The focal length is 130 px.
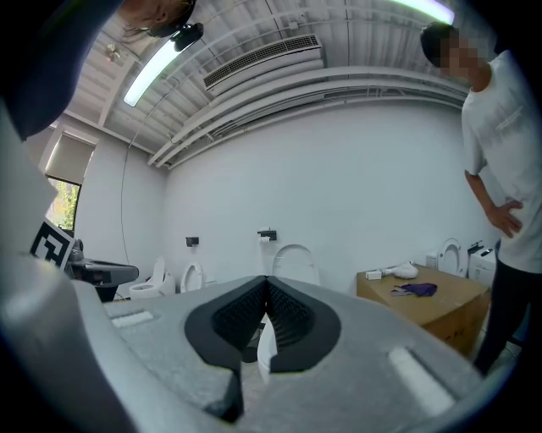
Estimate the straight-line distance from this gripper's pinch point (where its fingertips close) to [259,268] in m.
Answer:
1.26

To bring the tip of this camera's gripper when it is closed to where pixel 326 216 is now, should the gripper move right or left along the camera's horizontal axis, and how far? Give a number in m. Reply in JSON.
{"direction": "right", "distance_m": 0.533}

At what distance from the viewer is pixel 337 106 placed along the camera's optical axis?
3.974 feet

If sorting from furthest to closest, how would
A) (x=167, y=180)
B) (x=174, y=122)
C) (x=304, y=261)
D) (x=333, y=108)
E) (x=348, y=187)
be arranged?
(x=167, y=180), (x=174, y=122), (x=333, y=108), (x=348, y=187), (x=304, y=261)

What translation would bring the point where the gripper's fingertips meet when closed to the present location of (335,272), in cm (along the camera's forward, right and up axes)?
(90.8, 60.2, -46.3)

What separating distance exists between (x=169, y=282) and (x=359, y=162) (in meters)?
2.64

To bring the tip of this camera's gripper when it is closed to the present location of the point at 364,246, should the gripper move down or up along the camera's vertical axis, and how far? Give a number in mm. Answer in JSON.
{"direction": "down", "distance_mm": 225}

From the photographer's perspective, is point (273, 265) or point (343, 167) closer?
point (273, 265)

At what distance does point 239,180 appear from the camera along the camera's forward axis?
151.2 centimetres

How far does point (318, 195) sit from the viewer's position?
1.17 metres

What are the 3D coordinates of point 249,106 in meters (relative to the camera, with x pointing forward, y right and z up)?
(1.197, -0.226, 1.248)

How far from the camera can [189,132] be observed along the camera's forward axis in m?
1.50

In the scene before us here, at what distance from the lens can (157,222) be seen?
1.93 metres

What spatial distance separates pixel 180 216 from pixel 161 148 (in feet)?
3.83

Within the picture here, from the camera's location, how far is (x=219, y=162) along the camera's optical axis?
168.4 centimetres

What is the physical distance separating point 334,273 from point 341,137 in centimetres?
139.1

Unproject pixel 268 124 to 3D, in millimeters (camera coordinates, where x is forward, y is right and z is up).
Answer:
(1500, -4, 1205)

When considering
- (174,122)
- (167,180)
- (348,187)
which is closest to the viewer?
(348,187)

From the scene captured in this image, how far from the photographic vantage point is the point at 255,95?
1066mm

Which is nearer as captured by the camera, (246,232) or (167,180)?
(246,232)

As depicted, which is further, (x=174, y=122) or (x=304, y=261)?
(x=174, y=122)

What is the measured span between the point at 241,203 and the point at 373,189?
1377 mm

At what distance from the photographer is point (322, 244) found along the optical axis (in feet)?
3.60

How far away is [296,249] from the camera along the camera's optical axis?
0.98 metres

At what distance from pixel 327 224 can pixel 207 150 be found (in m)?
2.07

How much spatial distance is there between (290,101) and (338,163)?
94.9cm

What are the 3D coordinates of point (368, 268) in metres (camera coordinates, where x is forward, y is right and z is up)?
(0.916, 0.878, -0.472)
